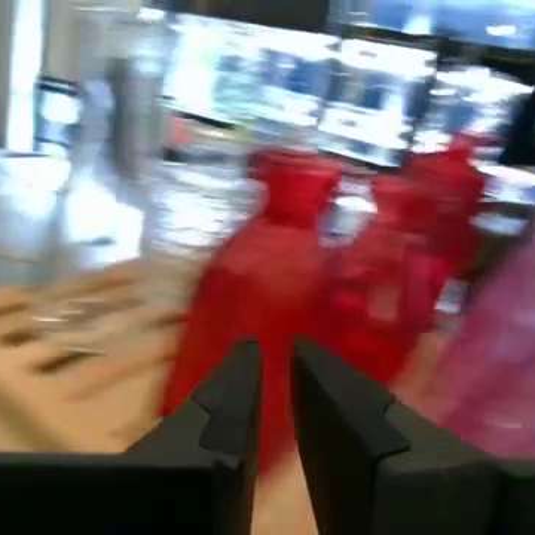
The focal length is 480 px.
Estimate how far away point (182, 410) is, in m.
0.07
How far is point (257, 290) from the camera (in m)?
0.17
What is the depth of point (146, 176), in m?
0.28
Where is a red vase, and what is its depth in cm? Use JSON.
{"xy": [257, 287], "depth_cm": 16.9}
